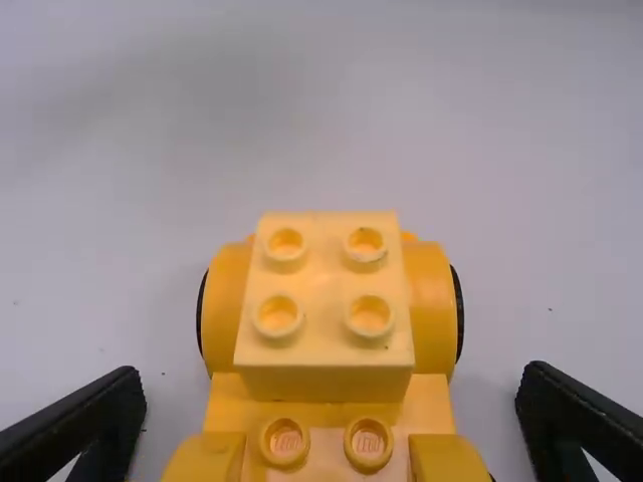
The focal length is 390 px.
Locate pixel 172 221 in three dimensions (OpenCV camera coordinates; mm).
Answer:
(-58, -9, 144)

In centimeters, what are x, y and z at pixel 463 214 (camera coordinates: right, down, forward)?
(4.8, -1.1, 14.2)

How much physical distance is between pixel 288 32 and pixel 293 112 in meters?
0.090

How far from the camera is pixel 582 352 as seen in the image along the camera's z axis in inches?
4.26

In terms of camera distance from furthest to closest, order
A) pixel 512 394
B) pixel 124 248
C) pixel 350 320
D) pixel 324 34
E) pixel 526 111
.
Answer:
pixel 324 34, pixel 526 111, pixel 124 248, pixel 512 394, pixel 350 320

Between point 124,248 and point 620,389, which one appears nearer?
point 620,389

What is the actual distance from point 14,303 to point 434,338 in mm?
128

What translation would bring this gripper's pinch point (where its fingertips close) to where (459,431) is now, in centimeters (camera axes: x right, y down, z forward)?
(3.1, 1.2, 0.1)

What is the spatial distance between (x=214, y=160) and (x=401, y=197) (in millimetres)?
80

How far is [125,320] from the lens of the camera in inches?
4.65

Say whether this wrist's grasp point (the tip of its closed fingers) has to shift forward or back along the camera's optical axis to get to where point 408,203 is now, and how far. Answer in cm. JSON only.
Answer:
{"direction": "forward", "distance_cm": 5.2}

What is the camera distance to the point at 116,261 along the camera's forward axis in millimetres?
133

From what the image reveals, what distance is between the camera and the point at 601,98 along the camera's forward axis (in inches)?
7.41

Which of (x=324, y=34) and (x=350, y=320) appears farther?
(x=324, y=34)

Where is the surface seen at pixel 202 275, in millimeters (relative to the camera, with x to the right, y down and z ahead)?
(-42, 10, 128)

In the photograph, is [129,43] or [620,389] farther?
[129,43]

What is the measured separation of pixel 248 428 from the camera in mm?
78

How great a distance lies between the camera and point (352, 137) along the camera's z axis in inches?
6.82

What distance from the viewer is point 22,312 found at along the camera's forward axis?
12.1 centimetres

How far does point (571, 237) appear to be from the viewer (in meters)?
0.134

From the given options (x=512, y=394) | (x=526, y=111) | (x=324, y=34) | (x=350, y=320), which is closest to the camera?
(x=350, y=320)

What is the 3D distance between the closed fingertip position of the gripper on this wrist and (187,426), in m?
0.039

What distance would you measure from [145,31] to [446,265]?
26.1 cm

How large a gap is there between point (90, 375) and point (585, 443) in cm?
11.9

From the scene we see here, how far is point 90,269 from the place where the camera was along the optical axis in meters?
0.131

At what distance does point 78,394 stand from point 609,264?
15.1 centimetres

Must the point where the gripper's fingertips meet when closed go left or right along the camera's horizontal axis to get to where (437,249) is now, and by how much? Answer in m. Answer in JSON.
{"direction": "right", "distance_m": 0.026}
